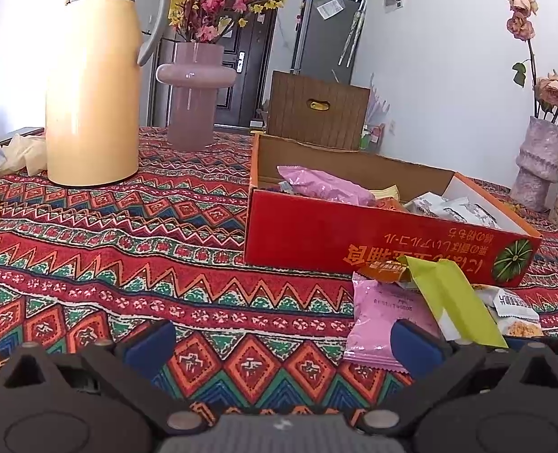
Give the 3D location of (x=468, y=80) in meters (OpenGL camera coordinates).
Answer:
(0.828, 0.652, -1.210)

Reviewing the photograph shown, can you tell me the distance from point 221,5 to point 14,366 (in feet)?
1.708

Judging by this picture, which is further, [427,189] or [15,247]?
[427,189]

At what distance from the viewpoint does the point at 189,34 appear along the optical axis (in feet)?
1.633

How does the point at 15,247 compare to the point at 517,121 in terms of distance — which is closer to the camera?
the point at 15,247

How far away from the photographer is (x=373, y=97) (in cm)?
236.9

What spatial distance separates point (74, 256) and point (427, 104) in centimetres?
176.3

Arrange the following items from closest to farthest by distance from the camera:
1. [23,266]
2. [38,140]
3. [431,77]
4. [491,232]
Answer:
1. [23,266]
2. [491,232]
3. [38,140]
4. [431,77]

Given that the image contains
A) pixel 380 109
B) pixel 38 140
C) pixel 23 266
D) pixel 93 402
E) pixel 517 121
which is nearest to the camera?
pixel 93 402

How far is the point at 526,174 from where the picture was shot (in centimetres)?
70.2

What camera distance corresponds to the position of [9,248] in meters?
0.239

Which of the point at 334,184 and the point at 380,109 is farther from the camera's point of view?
the point at 380,109

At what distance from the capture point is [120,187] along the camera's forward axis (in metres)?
0.398

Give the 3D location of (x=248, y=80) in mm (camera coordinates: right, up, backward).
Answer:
(-446, 2097, -4503)

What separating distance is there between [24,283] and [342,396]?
0.247m

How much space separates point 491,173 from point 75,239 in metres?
1.283

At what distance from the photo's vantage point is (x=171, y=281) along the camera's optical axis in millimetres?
249

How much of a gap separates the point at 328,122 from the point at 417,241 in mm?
1102

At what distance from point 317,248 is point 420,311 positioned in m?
0.100

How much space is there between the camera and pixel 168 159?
0.528m

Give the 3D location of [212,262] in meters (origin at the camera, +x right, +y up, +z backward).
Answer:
(-0.057, -0.031, -0.284)

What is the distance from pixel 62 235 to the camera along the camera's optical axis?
27.8cm

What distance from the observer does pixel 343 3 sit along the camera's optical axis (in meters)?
2.619
